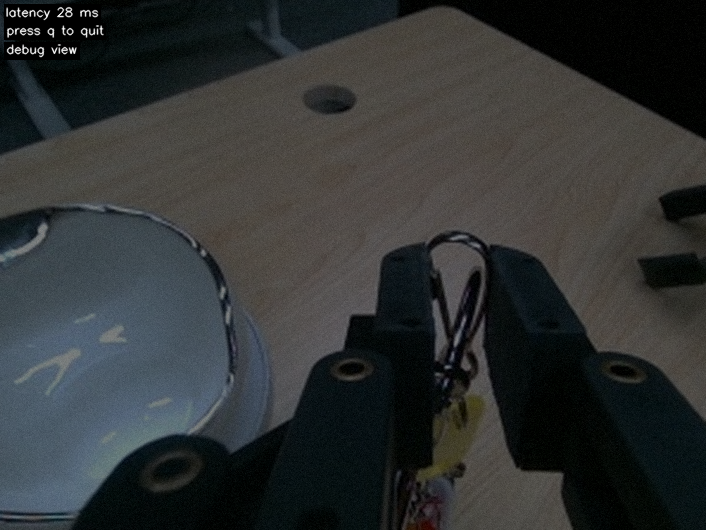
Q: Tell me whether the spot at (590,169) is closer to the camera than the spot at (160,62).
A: yes
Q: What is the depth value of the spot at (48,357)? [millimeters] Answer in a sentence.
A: The range from the camera to the spot at (48,357) is 248 millimetres.
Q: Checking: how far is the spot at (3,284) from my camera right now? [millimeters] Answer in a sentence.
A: The image puts the spot at (3,284) at a depth of 233 millimetres.
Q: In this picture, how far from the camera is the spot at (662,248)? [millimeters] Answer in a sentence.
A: The spot at (662,248) is at a depth of 371 millimetres.
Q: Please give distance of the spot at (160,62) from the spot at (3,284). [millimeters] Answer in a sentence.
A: The 3D distance between the spot at (160,62) and the spot at (3,284) comes to 1627 millimetres.
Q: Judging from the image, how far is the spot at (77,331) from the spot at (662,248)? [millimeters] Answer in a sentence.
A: In the real scene, the spot at (77,331) and the spot at (662,248) are separated by 386 millimetres, point to point.
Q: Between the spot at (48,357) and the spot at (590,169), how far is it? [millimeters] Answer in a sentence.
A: Going straight from the spot at (590,169) to the spot at (48,357) covers 408 millimetres.
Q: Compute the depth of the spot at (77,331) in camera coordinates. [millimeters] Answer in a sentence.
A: The spot at (77,331) is at a depth of 254 millimetres.
